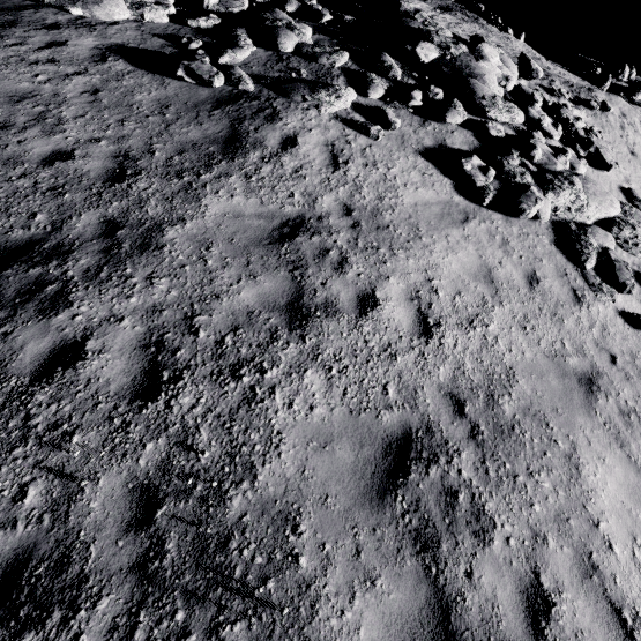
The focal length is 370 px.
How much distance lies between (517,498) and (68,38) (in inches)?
497

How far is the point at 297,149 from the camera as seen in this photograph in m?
7.82

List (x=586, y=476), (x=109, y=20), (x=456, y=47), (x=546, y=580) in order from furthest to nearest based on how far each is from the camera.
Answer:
(x=456, y=47)
(x=109, y=20)
(x=586, y=476)
(x=546, y=580)

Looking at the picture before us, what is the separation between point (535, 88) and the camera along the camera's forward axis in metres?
12.6

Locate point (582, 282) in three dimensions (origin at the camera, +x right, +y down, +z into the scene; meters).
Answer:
(5.74, -0.83, 8.27)

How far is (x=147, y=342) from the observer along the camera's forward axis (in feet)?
15.1

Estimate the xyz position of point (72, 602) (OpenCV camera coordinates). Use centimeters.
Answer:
(-206, 234, 298)

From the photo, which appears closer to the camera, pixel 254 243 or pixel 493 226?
pixel 254 243

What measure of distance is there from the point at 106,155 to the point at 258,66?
16.4ft

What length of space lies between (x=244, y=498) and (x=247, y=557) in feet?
1.73

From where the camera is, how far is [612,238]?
9.36 m

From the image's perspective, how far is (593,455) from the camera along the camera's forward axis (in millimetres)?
5450

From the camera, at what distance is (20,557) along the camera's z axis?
3079 mm

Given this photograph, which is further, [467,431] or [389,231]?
[389,231]

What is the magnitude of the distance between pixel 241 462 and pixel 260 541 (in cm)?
79

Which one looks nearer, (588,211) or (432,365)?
(432,365)

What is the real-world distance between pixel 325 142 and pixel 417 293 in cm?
420

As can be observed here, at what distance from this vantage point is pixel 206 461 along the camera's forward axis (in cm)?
391

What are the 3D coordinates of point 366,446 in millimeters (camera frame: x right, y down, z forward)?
(562, 1548, 4519)

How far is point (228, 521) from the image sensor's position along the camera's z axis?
361cm

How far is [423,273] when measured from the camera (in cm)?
678

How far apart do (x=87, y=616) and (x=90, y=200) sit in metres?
5.57

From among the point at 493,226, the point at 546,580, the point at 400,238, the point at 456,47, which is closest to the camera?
the point at 546,580
